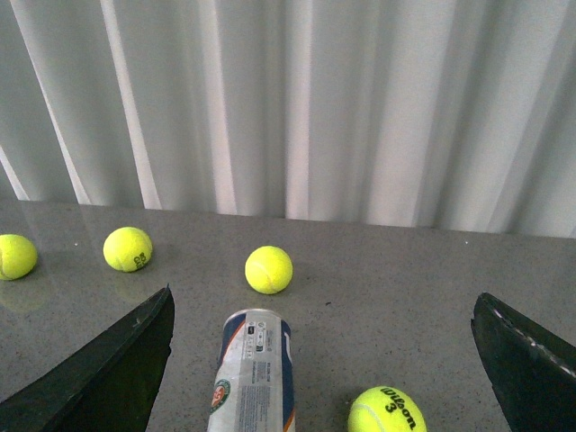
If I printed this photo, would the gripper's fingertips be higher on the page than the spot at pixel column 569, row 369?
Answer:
yes
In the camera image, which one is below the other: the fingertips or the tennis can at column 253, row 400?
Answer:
the tennis can at column 253, row 400
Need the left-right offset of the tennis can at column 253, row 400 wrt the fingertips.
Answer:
left 3.8 centimeters
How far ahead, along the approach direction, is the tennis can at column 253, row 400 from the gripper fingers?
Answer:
roughly 10.9 centimeters
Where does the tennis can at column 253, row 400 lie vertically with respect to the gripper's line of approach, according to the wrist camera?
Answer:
down 21.3 centimeters
